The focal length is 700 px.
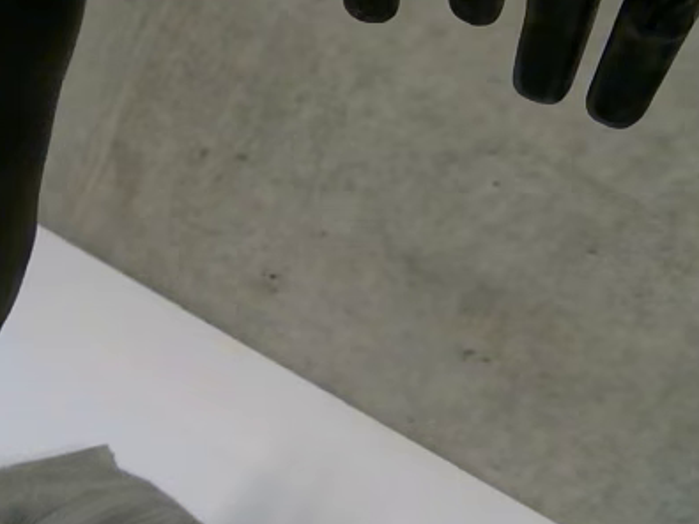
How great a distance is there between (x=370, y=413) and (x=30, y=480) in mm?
358

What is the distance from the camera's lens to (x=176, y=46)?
65.0cm

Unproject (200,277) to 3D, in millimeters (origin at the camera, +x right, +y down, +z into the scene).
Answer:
(-149, 15, 699)

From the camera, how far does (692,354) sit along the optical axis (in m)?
0.618

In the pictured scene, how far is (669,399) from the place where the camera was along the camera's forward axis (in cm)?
63.1

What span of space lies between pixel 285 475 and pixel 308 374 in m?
0.153

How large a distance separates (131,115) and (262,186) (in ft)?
0.483

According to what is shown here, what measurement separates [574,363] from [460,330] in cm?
10.7

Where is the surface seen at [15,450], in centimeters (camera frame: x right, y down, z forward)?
(-22.0, 12.4, 45.1)

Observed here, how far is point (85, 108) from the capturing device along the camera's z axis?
26.87 inches

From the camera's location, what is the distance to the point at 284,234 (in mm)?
671

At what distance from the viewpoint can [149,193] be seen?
27.17 inches

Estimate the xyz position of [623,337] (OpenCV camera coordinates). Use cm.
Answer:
(24.6, 6.8, 62.7)

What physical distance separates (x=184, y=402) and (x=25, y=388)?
0.413ft

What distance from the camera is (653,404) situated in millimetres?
636

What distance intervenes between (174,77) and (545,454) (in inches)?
19.83

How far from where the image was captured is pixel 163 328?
2.157ft

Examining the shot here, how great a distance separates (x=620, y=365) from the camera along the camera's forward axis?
634 mm
